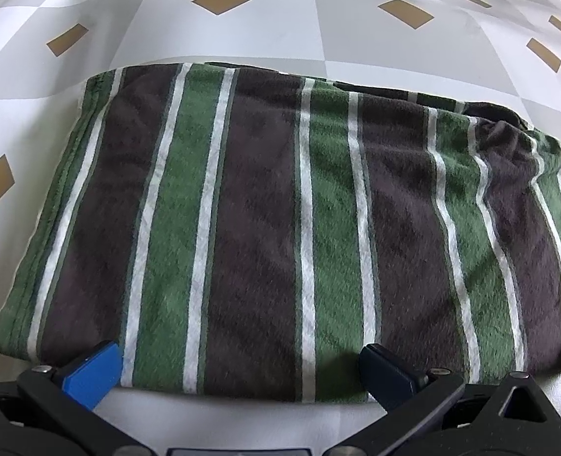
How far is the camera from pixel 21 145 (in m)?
0.233

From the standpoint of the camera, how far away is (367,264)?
0.171 m

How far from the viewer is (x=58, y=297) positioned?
0.147m

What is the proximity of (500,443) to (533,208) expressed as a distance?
0.581ft

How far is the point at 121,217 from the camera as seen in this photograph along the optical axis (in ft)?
0.559

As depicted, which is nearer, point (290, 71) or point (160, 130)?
point (160, 130)

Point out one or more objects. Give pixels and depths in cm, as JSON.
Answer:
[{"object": "checked tablecloth", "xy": [137, 16], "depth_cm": 28.7}, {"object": "striped garment", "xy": [285, 224], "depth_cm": 17.7}]

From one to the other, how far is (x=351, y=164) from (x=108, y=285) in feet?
0.447

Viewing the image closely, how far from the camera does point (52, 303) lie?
0.145 m

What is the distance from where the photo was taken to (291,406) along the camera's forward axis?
142 mm

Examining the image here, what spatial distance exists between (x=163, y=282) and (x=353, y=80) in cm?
18.3

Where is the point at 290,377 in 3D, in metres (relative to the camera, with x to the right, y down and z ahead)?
(0.005, 0.061, 0.143)

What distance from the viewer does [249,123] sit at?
8.05 inches

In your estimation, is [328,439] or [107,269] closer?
[328,439]

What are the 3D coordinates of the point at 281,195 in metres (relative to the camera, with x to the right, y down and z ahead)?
(0.001, -0.016, 0.183)

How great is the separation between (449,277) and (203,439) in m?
0.138

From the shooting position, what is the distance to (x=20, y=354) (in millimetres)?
132

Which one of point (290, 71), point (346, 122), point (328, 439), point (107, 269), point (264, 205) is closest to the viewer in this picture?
point (328, 439)
